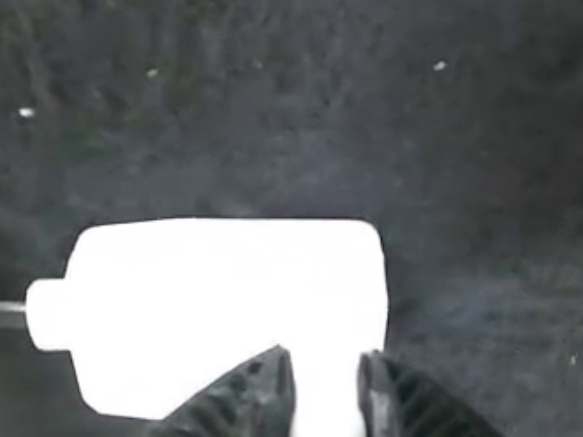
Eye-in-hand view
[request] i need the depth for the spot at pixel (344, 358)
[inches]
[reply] 5.1 in.
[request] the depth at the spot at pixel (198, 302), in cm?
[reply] 12.9 cm.
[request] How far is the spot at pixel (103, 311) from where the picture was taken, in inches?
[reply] 5.1 in.
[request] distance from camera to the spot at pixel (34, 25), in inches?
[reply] 4.3 in.
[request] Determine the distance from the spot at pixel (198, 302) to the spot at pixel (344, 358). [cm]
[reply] 2.5 cm.
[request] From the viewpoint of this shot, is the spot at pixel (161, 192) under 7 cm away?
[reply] No.
